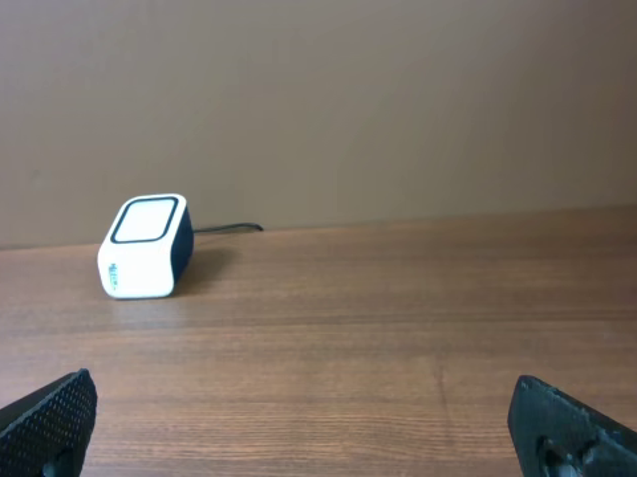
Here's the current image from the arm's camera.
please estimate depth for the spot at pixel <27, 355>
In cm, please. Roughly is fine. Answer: The camera is 42 cm from the spot at pixel <27, 355>.
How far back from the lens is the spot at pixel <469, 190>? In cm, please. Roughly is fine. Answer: Roughly 61 cm.
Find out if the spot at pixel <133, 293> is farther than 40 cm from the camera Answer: yes
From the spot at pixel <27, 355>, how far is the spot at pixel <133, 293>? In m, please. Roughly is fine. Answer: Somewhere around 0.12 m.
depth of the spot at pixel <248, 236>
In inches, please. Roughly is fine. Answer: I'd estimate 25 in.
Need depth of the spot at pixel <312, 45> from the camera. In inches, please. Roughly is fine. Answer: Somewhere near 21 in.
